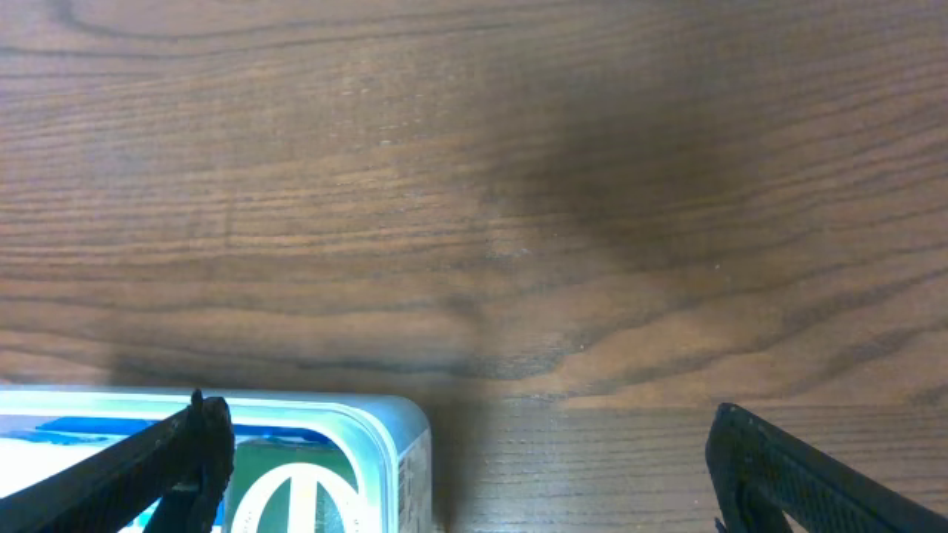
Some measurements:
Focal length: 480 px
Shift needed to aim at the container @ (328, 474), excluding any forward motion? Answer: 0.051 meters to the left and 0.069 meters down
How much further along its pointing direction must the tool tip go to reach the level of the container? Answer: 0.053 meters
